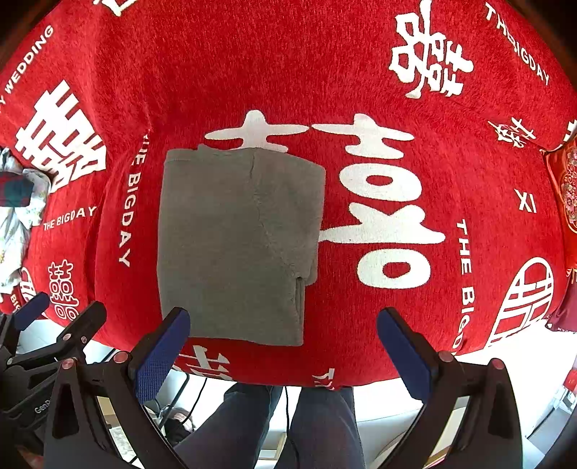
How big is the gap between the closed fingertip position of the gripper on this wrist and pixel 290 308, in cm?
14.7

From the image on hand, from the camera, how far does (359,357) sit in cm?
30.0

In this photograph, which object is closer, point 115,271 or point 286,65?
point 286,65

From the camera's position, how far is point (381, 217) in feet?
1.02

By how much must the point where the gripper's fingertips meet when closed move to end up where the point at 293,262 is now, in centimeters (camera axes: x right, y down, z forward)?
(1.1, -1.4, 13.8)

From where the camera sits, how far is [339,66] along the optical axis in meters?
0.26

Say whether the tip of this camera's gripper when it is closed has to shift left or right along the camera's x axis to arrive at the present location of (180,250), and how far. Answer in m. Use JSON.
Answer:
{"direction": "left", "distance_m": 0.142}

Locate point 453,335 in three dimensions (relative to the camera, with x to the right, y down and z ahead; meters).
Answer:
(0.310, 0.166, 0.289)

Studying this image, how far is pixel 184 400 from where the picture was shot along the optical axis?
922mm

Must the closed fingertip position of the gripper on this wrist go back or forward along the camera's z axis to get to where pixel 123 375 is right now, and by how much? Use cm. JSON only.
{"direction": "back", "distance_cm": 7.7}

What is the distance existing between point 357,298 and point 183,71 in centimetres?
45.4

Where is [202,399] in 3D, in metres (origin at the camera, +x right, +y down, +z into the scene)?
(-0.434, 0.839, 0.920)

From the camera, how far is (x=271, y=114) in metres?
0.35

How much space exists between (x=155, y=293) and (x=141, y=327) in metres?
0.09

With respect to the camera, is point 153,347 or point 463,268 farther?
point 463,268

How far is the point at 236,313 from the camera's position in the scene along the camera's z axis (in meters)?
0.27

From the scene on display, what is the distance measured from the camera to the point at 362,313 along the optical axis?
0.30m

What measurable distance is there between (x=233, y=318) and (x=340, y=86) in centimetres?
40.9

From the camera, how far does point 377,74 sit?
0.26 meters

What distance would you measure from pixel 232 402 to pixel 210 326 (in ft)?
0.86

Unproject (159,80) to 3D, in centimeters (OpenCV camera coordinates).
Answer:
(-21.0, -27.6, 25.5)

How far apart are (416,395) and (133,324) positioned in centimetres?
45.5

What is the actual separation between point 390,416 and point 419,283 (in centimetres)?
115.1

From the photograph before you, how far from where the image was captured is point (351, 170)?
0.33m

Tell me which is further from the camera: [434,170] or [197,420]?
[197,420]

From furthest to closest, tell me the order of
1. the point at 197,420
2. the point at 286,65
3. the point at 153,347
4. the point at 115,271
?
the point at 197,420, the point at 115,271, the point at 286,65, the point at 153,347

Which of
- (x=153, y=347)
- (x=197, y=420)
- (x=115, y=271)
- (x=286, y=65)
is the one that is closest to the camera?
(x=153, y=347)
